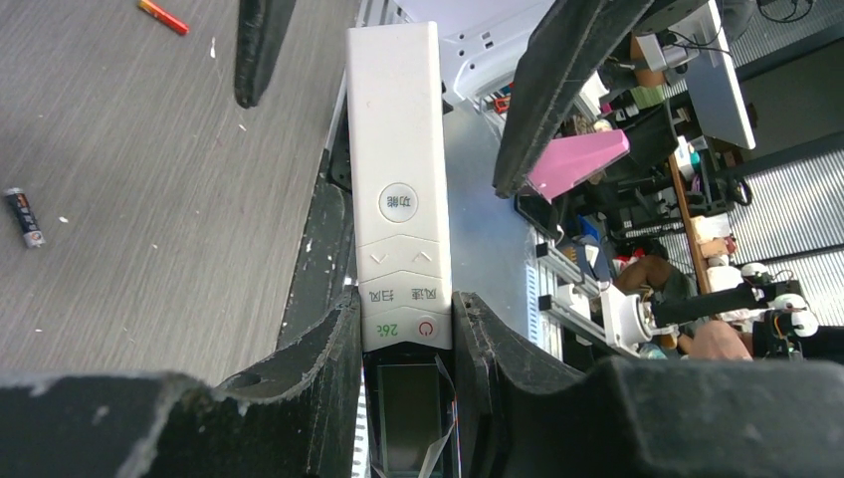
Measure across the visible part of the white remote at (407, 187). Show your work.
Physical size ≈ 2.8 cm
Edges: (352, 190), (445, 185)
Size in pixels = √((445 − 352)² + (190 − 185)²) = 93 px
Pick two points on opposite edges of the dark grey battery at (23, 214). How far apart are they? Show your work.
Physical size ≈ 4.3 cm
Edges: (11, 188), (38, 246)
Size in pixels = √((38 − 11)² + (246 − 188)²) = 64 px
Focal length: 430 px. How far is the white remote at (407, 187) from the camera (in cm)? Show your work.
Distance = focal length × physical size / size in pixels = 430 × 2.8 / 93 = 12.9 cm
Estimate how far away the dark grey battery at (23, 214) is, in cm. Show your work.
Distance = focal length × physical size / size in pixels = 430 × 4.3 / 64 = 28.9 cm
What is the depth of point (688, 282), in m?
2.815
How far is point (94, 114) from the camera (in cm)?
35.0
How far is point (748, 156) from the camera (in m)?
3.756
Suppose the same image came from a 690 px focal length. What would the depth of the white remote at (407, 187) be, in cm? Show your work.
Distance = focal length × physical size / size in pixels = 690 × 2.8 / 93 = 20.8 cm
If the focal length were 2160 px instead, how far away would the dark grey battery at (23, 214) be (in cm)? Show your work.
Distance = focal length × physical size / size in pixels = 2160 × 4.3 / 64 = 145.1 cm
